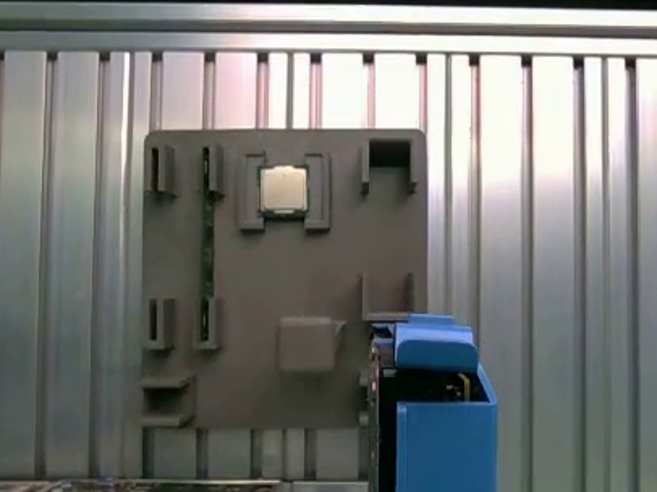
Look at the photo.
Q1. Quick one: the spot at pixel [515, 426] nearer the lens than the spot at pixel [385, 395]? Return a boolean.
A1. False

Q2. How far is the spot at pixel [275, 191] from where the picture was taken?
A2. 459 mm.

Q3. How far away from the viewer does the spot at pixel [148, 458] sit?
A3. 471 mm.

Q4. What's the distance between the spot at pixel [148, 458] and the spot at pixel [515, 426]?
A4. 269 mm.

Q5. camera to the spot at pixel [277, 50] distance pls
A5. 491 mm.

